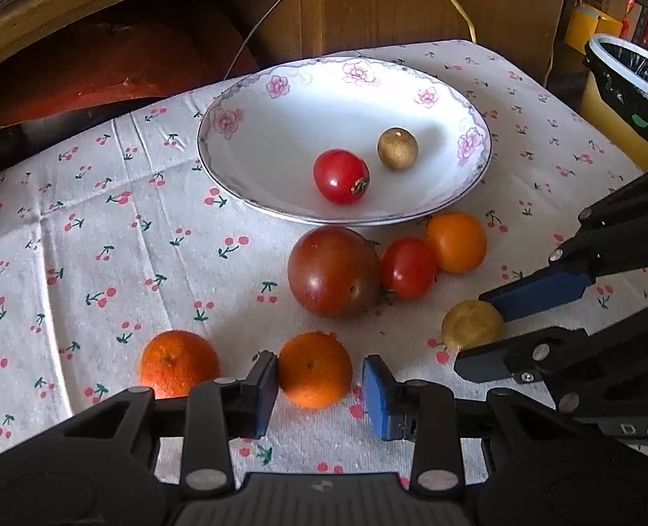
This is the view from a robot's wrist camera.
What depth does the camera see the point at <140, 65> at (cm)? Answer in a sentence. The point at <140, 65> has a depth from the camera of 28.5 cm.
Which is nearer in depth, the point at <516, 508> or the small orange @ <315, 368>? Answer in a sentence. Comparing the point at <516, 508> with the small orange @ <315, 368>, the nearer to the camera is the point at <516, 508>.
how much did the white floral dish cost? i can't tell its price from the photo.
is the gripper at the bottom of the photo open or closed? it's open
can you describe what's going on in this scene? a table with a white cherry-print cloth holds a white floral dish and several round fruits or vegetables in orange, red and brown. a red tomato and a small brownish round item sit in the dish, while the others are on the cloth. a black gripper reaches in from the bottom, and another black robotic gripper comes in from the right.
